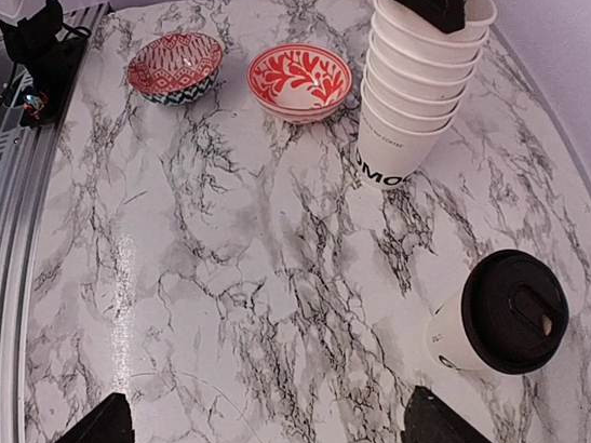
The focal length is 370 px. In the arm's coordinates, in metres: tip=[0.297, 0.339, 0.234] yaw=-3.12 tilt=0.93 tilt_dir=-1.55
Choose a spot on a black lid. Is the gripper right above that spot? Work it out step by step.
Black lid: at (515, 316)
Spot straight below the gripper: (269, 408)
Error right in the picture: about 0.161 m
Error up in the picture: about 0.042 m
Picture right, in the arm's axes = (cos(yaw), sin(yaw)) = (cos(-3.12), sin(-3.12)) = (-1.000, -0.022)
Picture up, in the arm's axes = (-sin(yaw), cos(yaw)) = (0.022, -1.000)
Move = error right * picture right + error up * picture up = 0.161 * (-1.000, -0.022) + 0.042 * (0.022, -1.000) = (-0.160, -0.046) m
New position = tip + move = (0.297, 0.339) + (-0.160, -0.046) = (0.137, 0.293) m
Distance to move = sqrt((-0.160)^2 + (-0.046)^2) = 0.166 m
Lined up (within 0.02 m)? 0.166 >= 0.02, so no
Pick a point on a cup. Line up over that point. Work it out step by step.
Cup: at (412, 105)
Spot straight below the gripper: (269, 408)
Error right in the picture: about 0.109 m
Error up in the picture: about 0.200 m
Picture right, in the arm's axes = (cos(yaw), sin(yaw)) = (cos(-3.12), sin(-3.12)) = (-1.000, -0.022)
Picture up, in the arm's axes = (-sin(yaw), cos(yaw)) = (0.022, -1.000)
Move = error right * picture right + error up * picture up = 0.109 * (-1.000, -0.022) + 0.200 * (0.022, -1.000) = (-0.105, -0.202) m
New position = tip + move = (0.297, 0.339) + (-0.105, -0.202) = (0.192, 0.137) m
Distance to move = sqrt((-0.105)^2 + (-0.202)^2) = 0.228 m
Lined up before moving (within 0.02 m)? 0.228 >= 0.02, so no
